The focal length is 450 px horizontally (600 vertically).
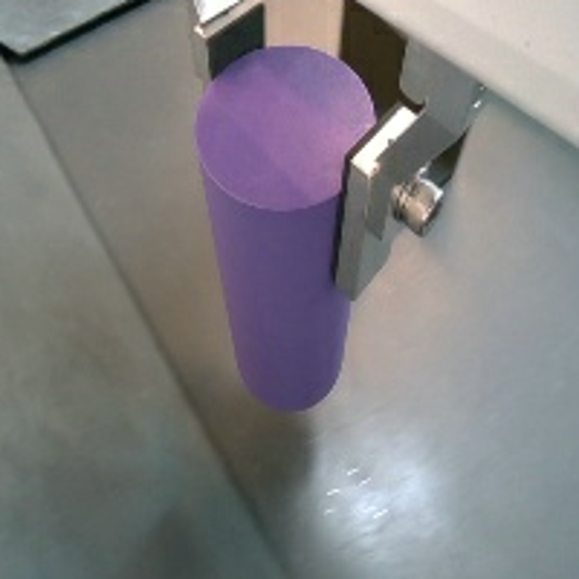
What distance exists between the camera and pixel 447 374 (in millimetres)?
262

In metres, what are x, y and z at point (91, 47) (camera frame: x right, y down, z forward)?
(-0.176, -0.161, 0.391)

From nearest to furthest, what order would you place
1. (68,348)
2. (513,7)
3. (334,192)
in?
(513,7) < (334,192) < (68,348)

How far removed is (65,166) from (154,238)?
0.092 meters

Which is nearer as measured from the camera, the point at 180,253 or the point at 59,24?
the point at 180,253

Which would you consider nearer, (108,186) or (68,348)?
(68,348)

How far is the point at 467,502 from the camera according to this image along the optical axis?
0.231 meters

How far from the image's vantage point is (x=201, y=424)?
0.806 ft

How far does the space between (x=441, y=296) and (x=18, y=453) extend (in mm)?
234

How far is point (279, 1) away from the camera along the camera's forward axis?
42.5 centimetres

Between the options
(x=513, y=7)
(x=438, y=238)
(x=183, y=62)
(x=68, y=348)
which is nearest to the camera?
(x=513, y=7)

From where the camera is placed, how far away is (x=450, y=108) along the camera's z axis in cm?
10.0

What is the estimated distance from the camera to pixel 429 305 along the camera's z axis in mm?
282

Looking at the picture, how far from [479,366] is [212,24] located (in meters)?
0.209

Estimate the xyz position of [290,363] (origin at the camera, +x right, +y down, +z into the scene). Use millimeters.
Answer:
(0, 20, 165)

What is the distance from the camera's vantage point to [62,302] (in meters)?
0.226

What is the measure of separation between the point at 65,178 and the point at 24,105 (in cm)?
7.6

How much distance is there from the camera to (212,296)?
0.281 meters

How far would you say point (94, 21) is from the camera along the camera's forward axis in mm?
405

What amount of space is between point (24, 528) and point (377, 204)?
0.138 metres

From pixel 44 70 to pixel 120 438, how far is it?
29.6 centimetres

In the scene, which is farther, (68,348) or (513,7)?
(68,348)

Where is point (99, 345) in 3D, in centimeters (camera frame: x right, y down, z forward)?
(-9.5, 2.1, 22.3)
